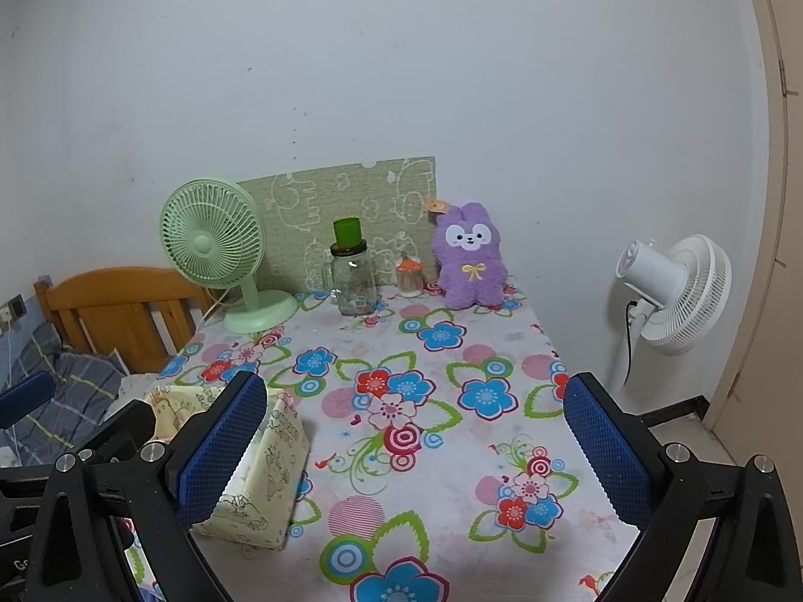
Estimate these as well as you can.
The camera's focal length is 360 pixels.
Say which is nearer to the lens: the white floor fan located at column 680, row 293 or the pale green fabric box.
The pale green fabric box.

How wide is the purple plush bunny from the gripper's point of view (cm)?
~13.3 cm.

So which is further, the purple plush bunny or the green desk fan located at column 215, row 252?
The purple plush bunny.

